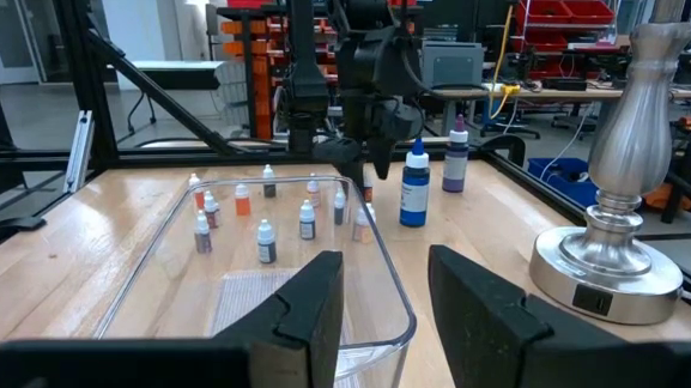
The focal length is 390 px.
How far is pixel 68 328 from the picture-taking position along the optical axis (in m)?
0.324

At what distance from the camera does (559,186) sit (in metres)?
2.441

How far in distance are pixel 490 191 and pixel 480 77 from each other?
1.831 m

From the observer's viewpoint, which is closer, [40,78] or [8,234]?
[8,234]

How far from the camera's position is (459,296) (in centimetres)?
8.2

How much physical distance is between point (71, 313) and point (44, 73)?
560.1 cm

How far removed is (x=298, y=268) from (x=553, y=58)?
12.755ft

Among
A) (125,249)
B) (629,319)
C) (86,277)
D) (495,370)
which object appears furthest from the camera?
(125,249)

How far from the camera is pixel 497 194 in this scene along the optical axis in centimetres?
60.4

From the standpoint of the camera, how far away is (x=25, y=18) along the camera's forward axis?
14.262 feet

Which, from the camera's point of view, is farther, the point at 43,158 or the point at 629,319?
the point at 43,158

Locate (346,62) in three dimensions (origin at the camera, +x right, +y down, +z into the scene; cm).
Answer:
(0.2, -16.5, 48.6)

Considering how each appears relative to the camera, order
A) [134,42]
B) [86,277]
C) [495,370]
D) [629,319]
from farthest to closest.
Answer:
[134,42] > [86,277] > [629,319] > [495,370]

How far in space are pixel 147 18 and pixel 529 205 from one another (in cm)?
504.5

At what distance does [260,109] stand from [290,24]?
6.603ft

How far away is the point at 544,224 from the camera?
1.666 feet

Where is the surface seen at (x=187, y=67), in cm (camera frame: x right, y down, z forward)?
(-173.6, -139.1, 425.4)

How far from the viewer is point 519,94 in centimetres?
226.5

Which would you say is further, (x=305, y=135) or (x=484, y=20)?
(x=484, y=20)

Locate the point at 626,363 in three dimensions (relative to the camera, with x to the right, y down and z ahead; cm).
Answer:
(3.0, 1.8, 4.0)

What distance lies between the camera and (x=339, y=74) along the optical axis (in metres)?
0.500

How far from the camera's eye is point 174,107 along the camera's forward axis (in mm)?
673

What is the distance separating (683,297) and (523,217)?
198 mm
